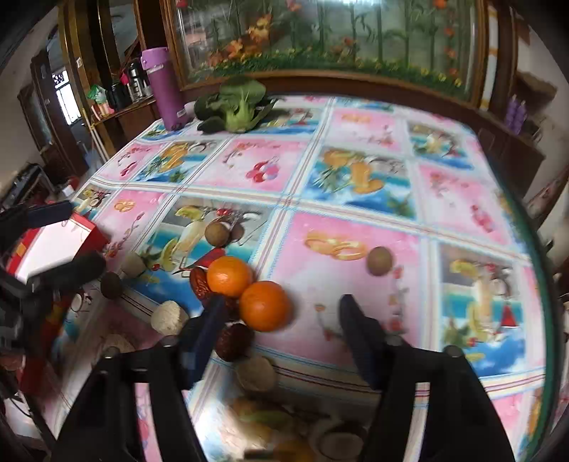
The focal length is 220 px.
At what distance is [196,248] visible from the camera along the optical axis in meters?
0.19

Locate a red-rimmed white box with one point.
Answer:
[53,245]

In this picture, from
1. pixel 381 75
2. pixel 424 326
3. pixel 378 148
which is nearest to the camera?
pixel 424 326

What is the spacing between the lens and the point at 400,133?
0.30 metres

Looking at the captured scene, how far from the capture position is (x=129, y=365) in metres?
0.06

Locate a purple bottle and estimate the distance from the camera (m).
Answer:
(164, 89), 0.335 m

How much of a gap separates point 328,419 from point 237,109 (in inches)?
15.30

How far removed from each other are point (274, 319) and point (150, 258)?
0.14 m

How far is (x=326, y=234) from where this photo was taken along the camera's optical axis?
0.18 m

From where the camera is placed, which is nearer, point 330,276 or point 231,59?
point 330,276

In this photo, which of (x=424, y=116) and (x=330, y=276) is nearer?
(x=330, y=276)

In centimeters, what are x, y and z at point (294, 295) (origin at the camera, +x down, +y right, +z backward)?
(3.9, 0.9, -15.3)

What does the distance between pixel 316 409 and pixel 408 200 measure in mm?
211

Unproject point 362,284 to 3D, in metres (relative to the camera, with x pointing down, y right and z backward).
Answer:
(0.033, 0.060, -0.153)

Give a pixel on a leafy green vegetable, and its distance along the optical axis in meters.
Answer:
(235, 105), 0.294 meters

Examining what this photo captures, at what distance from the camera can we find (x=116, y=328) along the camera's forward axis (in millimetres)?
139

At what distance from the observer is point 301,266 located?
16.7 cm

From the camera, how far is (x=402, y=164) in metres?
0.25

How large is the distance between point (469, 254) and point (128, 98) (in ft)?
6.32

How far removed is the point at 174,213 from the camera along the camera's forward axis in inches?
8.67
